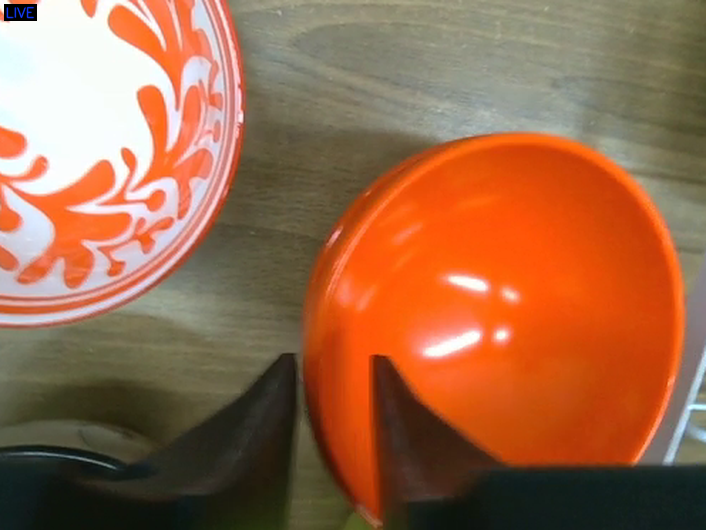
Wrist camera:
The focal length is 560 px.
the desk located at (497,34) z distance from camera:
200 mm
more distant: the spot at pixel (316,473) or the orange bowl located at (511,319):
the spot at pixel (316,473)
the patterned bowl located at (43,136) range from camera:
173 mm
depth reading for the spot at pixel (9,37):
164 mm
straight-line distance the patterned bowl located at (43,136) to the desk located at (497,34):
154 mm
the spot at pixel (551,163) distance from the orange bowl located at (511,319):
60 mm
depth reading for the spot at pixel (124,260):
155 mm
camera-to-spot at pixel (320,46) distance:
193 mm
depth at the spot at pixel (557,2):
201 mm
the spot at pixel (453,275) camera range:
182 mm
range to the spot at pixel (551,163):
146 mm
